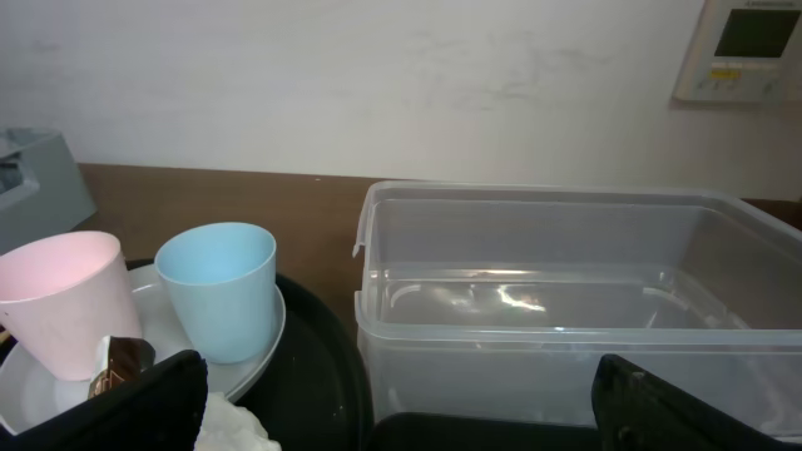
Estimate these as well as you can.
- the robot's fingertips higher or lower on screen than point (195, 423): Higher.
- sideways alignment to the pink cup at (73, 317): Left by 20cm.
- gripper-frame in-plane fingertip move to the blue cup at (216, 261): Left by 13cm; down by 8cm.
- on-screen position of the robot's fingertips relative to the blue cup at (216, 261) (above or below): Below.
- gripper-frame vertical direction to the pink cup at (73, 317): Down.
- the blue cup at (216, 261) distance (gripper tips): 24cm.
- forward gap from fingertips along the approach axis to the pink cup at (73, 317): 12cm.
